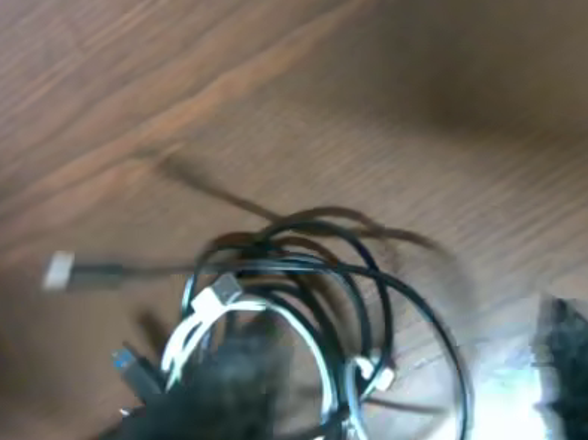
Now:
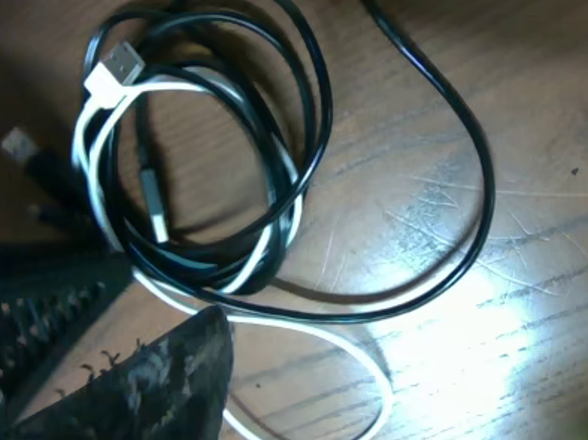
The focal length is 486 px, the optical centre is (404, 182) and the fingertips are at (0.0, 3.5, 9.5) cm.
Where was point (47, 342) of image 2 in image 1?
out of view
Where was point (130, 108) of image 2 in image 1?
[222, 321]
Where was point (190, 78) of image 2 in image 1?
[275, 300]
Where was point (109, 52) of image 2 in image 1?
[215, 280]
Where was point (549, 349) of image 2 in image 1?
out of view
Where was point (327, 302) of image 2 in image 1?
out of view
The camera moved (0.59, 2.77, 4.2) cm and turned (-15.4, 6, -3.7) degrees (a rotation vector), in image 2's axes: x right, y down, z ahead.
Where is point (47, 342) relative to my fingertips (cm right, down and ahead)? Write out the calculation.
In image 1: out of view, so can't triangulate
Estimated depth ~ 18.2 cm
Right of the camera ~ -13.6 cm
Down from the camera ~ 6.1 cm
From the fingertips = (right, down, depth) - fingertips = (-13.6, 6.1, 18.2) - (0.0, 3.5, 9.5) = (-13.6, 2.6, 8.7) cm
Between the fingers? no
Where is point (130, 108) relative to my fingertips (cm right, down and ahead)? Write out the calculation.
In image 1: (222, 321)
Lens distortion: small
Without the rotation = (222, 321) rotated by (15.4, -6, 3.7) degrees = (165, 176)
Shift in y = 176 - 108 = 68 px
Pixels from centre = 176 - 182 = -6 px
Depth = (focal length * move down - pixels from centre * move ahead) / shift = (486 * 2.77 - (-6) * 4.2) / 68 = (1346.22 - (-25.2)) / 68 = 1371.42 / 68 = 20.2 cm
Right of the camera = (x - centre x) * depth / focal length = (130 - 404) * 20.2 / 486 = -11.4 cm
Down from the camera = (y - centre y) * depth / focal length = (108 - 182) * 20.2 / 486 = -3.1 cm
From the fingertips = (right, down, depth) - fingertips = (-11.4, -3.1, 20.2) - (0.0, 3.5, 9.5) = (-11.4, -6.6, 10.7) cm
Between the fingers? no
